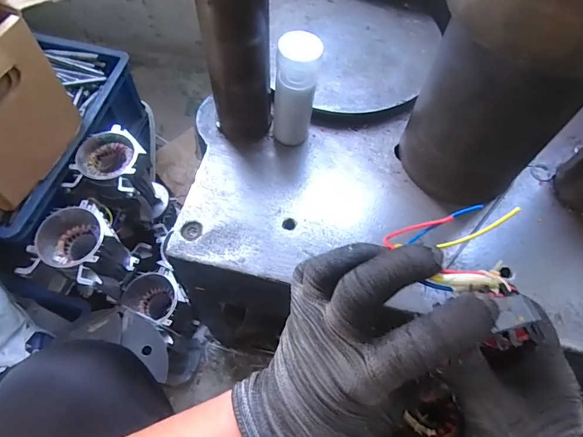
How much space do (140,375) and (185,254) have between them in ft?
0.39

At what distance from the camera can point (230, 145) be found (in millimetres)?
473

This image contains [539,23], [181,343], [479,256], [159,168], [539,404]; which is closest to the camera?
[539,404]

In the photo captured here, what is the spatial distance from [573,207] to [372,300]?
0.35 m

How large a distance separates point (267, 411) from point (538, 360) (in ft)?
0.56

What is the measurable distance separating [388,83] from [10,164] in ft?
1.71

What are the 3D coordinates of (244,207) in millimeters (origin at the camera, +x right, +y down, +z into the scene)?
(-51, -12, 435)

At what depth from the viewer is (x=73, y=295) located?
67.8 cm

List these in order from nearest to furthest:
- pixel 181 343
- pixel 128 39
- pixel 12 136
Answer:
pixel 12 136 → pixel 181 343 → pixel 128 39

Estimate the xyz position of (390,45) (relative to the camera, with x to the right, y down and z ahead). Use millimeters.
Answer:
(130, -229, 530)

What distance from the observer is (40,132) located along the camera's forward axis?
0.59 m

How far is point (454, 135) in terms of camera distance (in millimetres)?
364

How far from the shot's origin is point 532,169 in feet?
1.55

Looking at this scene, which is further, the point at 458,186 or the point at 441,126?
the point at 458,186

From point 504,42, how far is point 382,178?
0.647 feet

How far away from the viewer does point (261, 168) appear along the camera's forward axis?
1.517ft

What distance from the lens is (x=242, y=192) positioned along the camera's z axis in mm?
442

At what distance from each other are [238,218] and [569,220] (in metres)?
0.36

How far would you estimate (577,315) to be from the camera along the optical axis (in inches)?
15.35

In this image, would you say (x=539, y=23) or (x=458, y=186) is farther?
(x=458, y=186)

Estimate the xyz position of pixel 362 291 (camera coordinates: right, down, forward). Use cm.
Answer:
(3.8, 3.9, 21.5)

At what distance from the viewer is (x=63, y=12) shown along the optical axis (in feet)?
3.77

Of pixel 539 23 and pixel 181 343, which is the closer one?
pixel 539 23
